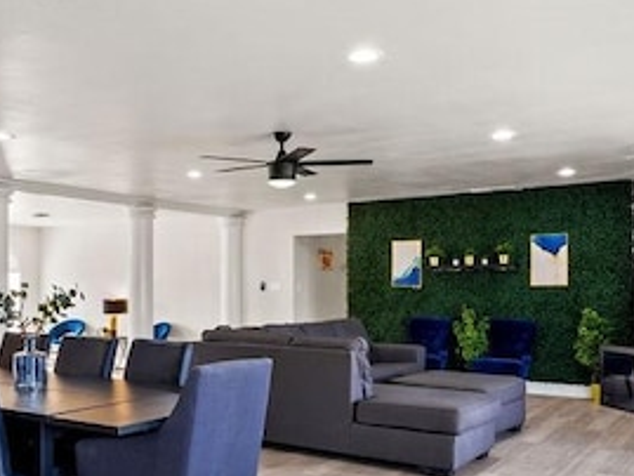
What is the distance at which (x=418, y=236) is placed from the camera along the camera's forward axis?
1028 centimetres

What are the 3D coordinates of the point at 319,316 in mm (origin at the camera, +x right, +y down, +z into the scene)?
(8, 1200, 12163)

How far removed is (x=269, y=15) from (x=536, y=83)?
186 cm

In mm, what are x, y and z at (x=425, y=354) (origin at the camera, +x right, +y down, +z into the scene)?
(1119, 1249, 8686)

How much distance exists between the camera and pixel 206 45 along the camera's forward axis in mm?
3796

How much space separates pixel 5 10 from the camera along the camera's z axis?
10.5 feet

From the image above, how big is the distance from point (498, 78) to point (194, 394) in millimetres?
2552

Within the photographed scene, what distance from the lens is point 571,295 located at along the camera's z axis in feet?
30.3

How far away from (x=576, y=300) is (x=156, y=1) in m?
7.10

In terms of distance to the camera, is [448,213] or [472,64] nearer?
[472,64]

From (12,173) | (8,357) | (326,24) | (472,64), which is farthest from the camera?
(12,173)

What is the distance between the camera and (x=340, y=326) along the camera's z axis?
7.92m

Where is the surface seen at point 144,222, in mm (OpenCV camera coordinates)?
(-2141, -186, 9845)

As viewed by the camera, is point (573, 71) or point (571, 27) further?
point (573, 71)

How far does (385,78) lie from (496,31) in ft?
2.72

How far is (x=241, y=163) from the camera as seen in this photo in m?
7.19

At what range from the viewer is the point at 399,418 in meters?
5.26

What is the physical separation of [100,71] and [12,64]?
439 millimetres

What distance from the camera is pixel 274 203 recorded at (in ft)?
35.8

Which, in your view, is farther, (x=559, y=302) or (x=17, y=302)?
(x=559, y=302)

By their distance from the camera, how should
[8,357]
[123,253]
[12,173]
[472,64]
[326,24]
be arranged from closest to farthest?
[326,24]
[472,64]
[8,357]
[12,173]
[123,253]

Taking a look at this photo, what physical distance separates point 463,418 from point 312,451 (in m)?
1.19

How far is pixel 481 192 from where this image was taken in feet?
32.1
